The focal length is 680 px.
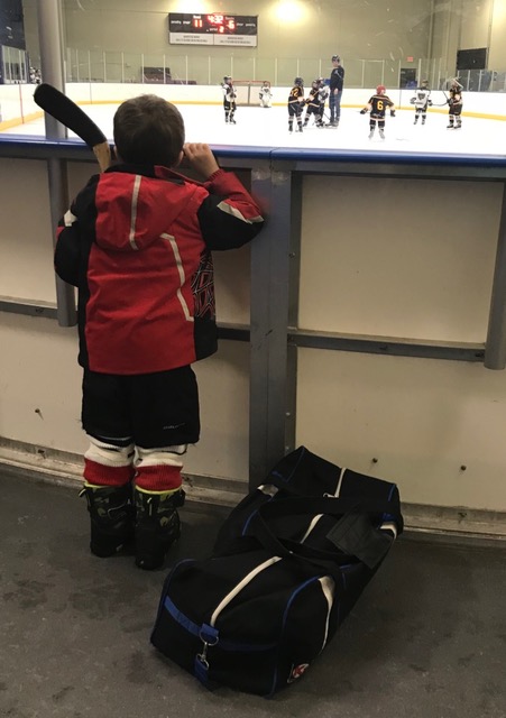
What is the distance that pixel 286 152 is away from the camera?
60.0 inches

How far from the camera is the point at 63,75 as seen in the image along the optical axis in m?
1.74

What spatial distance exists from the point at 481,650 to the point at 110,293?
1.07 meters

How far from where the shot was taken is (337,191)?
63.6 inches

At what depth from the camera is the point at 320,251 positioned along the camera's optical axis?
5.49 ft

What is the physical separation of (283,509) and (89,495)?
0.48 m

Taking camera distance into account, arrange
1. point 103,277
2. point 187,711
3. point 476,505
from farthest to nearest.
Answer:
point 476,505 → point 103,277 → point 187,711

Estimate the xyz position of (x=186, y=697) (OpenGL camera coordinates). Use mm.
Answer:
(-122, -622, -1256)

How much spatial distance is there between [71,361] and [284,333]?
678mm

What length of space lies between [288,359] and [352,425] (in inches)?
9.6

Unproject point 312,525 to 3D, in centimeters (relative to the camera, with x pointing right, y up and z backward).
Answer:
(13, -36, -146)

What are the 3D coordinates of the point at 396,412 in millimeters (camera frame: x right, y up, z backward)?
(367, -136, -1746)

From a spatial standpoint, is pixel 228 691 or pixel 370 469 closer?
pixel 228 691

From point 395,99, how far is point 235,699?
5.37 feet

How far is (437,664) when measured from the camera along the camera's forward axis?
4.41 ft

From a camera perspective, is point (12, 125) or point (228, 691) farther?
point (12, 125)

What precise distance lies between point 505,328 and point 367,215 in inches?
16.2

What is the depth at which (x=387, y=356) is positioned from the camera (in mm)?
1713

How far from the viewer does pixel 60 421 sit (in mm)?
2053

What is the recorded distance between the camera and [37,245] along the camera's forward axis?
6.22 feet

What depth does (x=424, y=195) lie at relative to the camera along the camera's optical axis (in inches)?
62.1

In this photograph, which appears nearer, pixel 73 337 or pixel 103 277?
pixel 103 277

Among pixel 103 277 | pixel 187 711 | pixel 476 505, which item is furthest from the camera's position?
pixel 476 505
